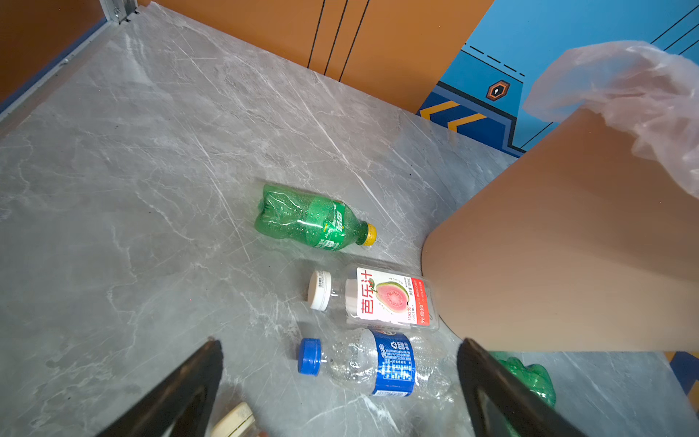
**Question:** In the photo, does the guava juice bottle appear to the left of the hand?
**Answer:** No

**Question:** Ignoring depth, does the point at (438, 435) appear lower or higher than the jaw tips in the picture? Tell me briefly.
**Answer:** In the picture, the point at (438, 435) appears lower than the jaw tips.

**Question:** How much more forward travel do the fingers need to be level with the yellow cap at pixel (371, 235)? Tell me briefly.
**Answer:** Approx. 22.9 cm.

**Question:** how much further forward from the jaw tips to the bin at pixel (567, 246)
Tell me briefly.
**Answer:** 10.8 cm forward.

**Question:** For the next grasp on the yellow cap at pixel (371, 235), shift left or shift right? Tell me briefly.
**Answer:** I'd say right.

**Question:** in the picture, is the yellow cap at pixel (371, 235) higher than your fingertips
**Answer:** Yes.

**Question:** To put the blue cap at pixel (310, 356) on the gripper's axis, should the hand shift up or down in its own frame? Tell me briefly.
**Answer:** It's down in the gripper's frame.

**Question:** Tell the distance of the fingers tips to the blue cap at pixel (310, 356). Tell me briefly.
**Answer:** About 16.2 cm from the blue cap at pixel (310, 356).

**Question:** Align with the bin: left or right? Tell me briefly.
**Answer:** Right for the bin.

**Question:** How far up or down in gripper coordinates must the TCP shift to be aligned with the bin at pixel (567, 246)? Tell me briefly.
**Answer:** The gripper should go 2.7 cm down.

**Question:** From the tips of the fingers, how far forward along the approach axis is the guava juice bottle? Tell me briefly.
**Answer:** About 14.7 cm, forward only.

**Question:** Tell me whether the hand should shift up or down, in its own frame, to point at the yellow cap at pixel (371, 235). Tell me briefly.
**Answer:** Shift down.

